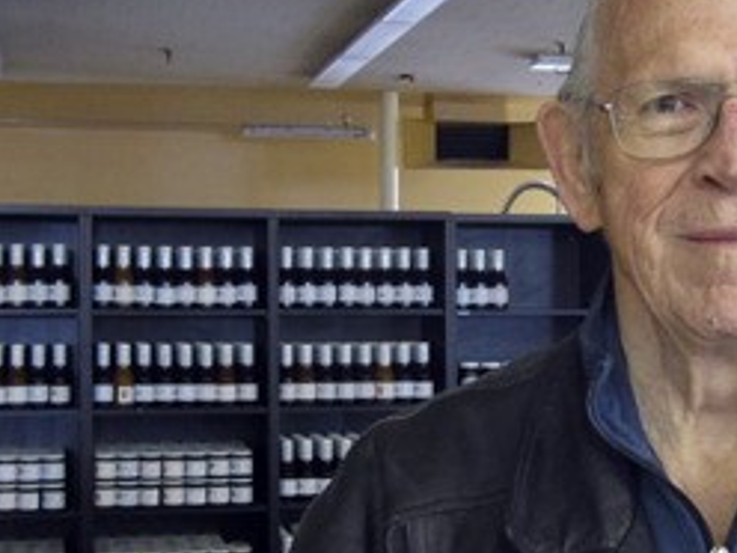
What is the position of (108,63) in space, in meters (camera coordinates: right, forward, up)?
(-2.42, 12.94, 1.98)

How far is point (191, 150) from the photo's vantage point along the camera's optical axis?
50.0 ft

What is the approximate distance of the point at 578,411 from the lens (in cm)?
135

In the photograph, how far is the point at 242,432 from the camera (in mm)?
6162

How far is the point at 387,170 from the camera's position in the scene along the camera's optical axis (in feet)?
46.3

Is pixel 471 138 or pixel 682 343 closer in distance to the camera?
pixel 682 343

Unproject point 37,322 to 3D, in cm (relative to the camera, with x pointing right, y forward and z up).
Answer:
(-140, 589, -20)

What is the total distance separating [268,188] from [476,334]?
9.14 m

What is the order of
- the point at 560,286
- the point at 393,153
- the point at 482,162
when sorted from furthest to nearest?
the point at 393,153, the point at 482,162, the point at 560,286

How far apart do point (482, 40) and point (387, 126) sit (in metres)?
2.77

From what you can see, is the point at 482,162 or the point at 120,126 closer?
the point at 482,162

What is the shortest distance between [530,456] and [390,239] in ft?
16.8

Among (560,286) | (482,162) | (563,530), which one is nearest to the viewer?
(563,530)

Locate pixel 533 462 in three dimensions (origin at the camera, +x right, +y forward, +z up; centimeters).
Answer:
(16, 132, -18)

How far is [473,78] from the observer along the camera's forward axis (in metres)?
13.8

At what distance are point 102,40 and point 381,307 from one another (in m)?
6.58

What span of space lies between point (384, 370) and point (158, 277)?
1.07 meters

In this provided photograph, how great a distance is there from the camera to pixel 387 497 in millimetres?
1331

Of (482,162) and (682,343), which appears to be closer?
(682,343)

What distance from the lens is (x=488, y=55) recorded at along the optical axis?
1240 centimetres

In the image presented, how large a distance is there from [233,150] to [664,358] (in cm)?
1417

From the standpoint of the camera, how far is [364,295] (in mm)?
5987

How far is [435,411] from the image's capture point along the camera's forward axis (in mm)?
1421
